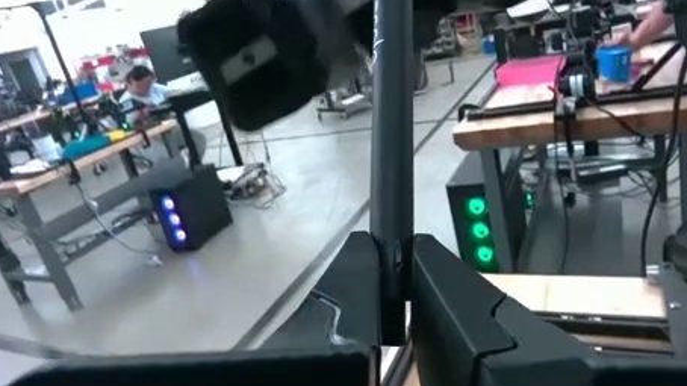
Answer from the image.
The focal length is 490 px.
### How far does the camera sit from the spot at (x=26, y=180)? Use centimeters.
298.6 centimeters

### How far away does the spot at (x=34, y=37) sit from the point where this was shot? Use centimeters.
438.5 centimeters

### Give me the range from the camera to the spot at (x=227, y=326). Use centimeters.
256.3 centimeters

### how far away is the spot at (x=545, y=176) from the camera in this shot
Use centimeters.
251.7 centimeters

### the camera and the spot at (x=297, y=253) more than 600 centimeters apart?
no

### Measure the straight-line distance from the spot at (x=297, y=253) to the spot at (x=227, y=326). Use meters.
0.725 meters

